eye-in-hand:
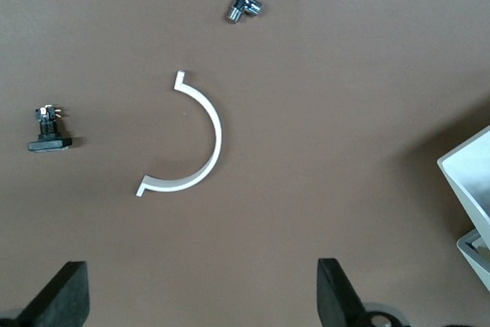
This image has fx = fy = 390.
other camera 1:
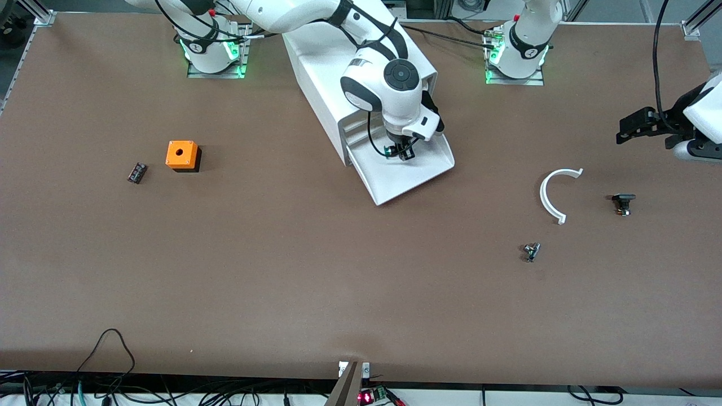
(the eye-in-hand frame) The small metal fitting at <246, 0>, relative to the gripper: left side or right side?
right
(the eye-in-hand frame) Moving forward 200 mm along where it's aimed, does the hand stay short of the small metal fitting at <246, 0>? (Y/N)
Y.
